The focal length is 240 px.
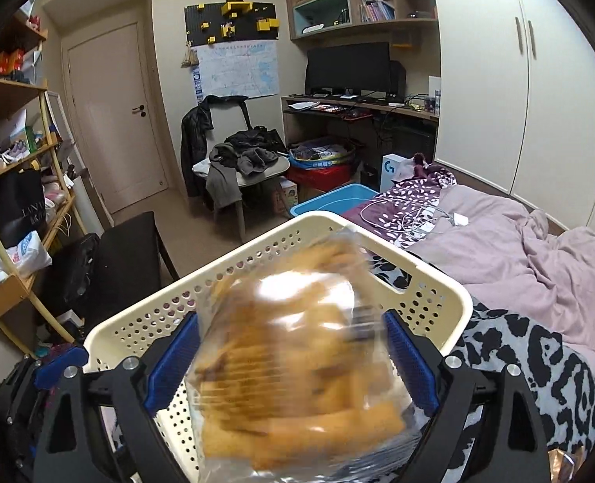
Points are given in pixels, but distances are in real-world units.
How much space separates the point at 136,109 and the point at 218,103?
126.4cm

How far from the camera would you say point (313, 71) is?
5.574ft

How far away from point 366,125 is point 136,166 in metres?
2.36

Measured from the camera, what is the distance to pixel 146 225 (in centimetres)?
87.5

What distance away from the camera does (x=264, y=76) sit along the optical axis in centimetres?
171.5

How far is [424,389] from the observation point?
0.06 m

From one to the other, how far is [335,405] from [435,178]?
122.6 centimetres

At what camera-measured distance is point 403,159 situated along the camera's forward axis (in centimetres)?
115.6

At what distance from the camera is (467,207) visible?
28.98 inches

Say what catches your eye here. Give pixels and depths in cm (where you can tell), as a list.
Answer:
- white cable (410, 218)
- pink duvet (508, 254)
- blue tub (332, 199): 131.0 cm
- cream perforated basket (230, 269): 22.3 cm

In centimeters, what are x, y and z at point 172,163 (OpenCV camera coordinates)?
(-116.7, -74.1, 195.4)

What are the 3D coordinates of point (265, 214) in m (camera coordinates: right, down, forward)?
(-0.235, -0.197, 1.755)

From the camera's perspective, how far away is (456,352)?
150 millimetres

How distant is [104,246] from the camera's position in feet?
2.62

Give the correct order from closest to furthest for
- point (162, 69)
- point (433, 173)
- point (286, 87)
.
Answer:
point (433, 173) < point (162, 69) < point (286, 87)

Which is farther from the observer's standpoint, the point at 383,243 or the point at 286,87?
the point at 286,87

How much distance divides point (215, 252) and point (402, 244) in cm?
115.7

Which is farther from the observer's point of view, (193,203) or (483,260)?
(193,203)
